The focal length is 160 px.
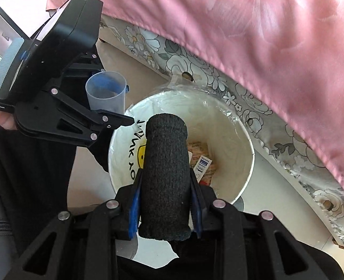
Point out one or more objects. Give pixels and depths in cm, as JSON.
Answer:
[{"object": "black sock", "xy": [165, 173], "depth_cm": 9.2}]

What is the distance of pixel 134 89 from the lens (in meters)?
0.682

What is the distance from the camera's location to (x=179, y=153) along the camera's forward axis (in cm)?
10.2

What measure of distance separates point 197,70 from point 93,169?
560 mm

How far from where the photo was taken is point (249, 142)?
243 millimetres

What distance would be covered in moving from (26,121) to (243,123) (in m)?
0.304

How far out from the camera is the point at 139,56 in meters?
0.345

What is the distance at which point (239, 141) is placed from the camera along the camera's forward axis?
26.9 cm

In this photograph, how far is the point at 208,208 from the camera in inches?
3.10

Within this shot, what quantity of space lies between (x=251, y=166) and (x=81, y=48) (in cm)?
25.5

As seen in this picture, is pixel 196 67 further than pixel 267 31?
Yes

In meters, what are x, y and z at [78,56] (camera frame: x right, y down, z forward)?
(-0.055, -0.049, 0.076)

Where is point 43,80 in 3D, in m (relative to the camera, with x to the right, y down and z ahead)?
(-0.087, -0.040, 0.078)

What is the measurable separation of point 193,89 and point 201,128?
0.474 feet

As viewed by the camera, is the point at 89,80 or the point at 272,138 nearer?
the point at 89,80

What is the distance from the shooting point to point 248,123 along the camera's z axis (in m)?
0.260

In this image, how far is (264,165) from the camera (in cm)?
50.6
